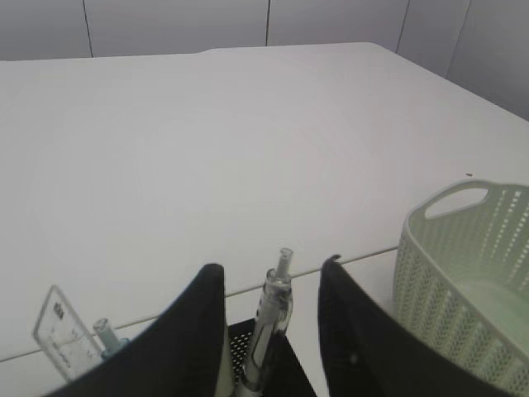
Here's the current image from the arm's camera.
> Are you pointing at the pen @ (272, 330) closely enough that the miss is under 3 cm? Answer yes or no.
no
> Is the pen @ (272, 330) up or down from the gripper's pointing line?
down
